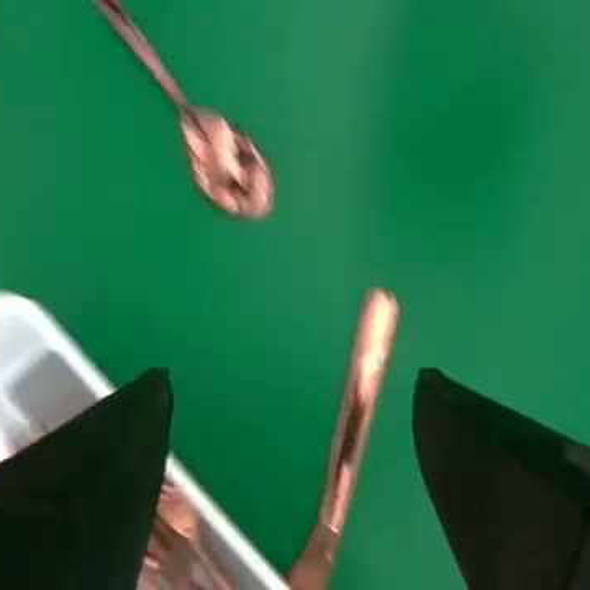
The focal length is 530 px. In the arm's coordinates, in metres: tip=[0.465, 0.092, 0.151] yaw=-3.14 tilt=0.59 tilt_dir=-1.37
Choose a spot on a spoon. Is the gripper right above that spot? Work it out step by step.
Spoon: pixel (230, 166)
Going straight down, the gripper lands at: (304, 402)
Gap right in the picture ≈ -0.035 m
Gap up in the picture ≈ 0.117 m
Picture right, in the arm's axes = (cos(yaw), sin(yaw)) = (cos(-3.14), sin(-3.14)) = (-1.000, -0.002)
Picture up, in the arm's axes = (-sin(yaw), cos(yaw)) = (0.002, -1.000)
Move = gap right · picture right + gap up · picture up = -0.035 · (-1.000, -0.002) + 0.117 · (0.002, -1.000) = (0.035, -0.117) m
New position = tip + move = (0.465, 0.092) + (0.035, -0.117) = (0.500, -0.025) m
Length of the move = √(0.035² + (-0.117)²) = 0.122 m
Lined up (within 0.02 m)? 0.122 ≥ 0.02, so no
